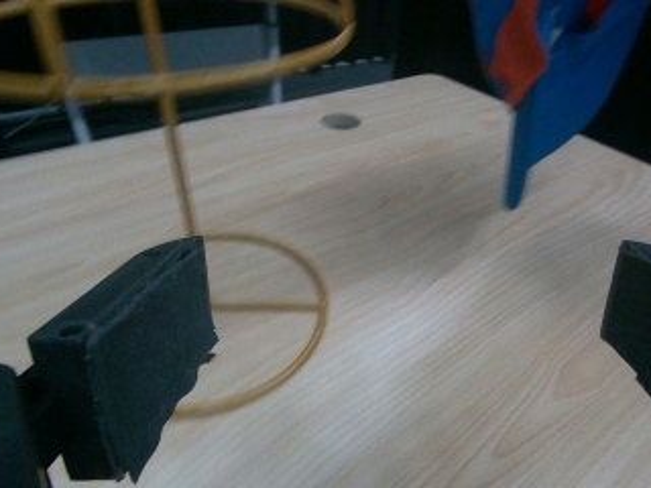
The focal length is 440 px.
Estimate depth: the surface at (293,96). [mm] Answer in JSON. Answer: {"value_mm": 2231}
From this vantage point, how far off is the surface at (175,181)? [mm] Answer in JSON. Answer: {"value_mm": 435}
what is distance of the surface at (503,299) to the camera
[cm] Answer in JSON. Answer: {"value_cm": 31.6}
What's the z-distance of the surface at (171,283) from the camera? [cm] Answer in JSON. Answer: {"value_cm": 8.1}
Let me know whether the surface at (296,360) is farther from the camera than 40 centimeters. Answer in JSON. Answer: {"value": false}
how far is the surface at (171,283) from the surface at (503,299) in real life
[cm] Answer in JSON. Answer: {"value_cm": 28.5}
